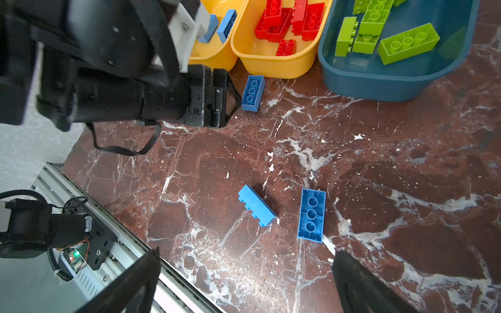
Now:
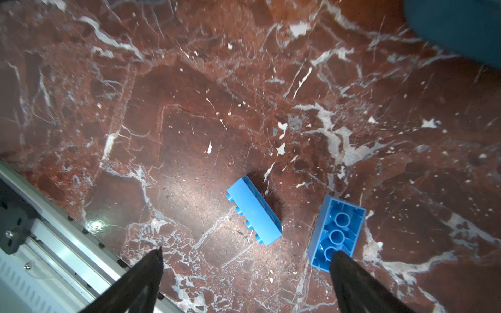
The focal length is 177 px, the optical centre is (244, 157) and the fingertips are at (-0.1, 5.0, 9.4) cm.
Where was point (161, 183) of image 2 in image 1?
[198, 202]
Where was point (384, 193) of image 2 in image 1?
[342, 184]
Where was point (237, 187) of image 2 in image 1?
[243, 190]
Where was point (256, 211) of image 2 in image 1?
[257, 204]
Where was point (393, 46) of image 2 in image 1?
[326, 101]
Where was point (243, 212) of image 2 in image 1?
[249, 206]
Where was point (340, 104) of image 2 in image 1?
[302, 135]
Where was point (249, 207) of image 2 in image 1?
[252, 202]
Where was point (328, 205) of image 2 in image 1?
[302, 193]
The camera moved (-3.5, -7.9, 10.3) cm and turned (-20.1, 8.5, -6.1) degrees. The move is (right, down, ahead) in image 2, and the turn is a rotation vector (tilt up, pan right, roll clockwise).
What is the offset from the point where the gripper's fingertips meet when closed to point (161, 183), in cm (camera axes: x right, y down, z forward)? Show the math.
Match in image 1: (198, 202)
Lens distortion: small
With the camera's turn undone = (198, 202) rotated by (20.1, -8.5, 6.1) degrees = (168, 133)
Disparity in y = 133 − 183 = -50 px
Pixels from centre = 133 − 157 = -24 px
Depth = (focal length × move down − pixels from centre × move ahead) ÷ disparity = (177 × (-7.9) − (-24) × 10.3) ÷ (-50) = (-1398.3 − (-247.2)) ÷ (-50) = -1151.1 ÷ (-50) = 23.0 cm
Right of the camera ≈ -10.7 cm
Down from the camera ≈ 3.1 cm
From the fingertips = (right, down, depth) − fingertips = (-10.7, 3.1, 23.0) − (-0.1, 5.0, 9.4) = (-10.6, -1.9, 13.6) cm
Would the fingertips close on that exact spot? no
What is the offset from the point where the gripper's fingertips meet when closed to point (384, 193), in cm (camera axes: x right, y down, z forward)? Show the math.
Match in image 1: (342, 184)
Lens distortion: small
With the camera's turn undone = (342, 184) rotated by (20.1, -8.5, 6.1) degrees = (310, 130)
Disparity in x = 310 − 384 = -74 px
Pixels from centre = 310 − 244 = 66 px
Depth = (focal length × move right − pixels from centre × move ahead) ÷ disparity = (177 × (-3.5) − 66 × 10.3) ÷ (-74) = (-619.5 − 679.8) ÷ (-74) = -1299.3 ÷ (-74) = 17.6 cm
Right of the camera ≈ 14.0 cm
Down from the camera ≈ 3.3 cm
From the fingertips = (right, down, depth) − fingertips = (14.0, 3.3, 17.6) − (-0.1, 5.0, 9.4) = (14.1, -1.7, 8.2) cm
Would the fingertips close on that exact spot? no
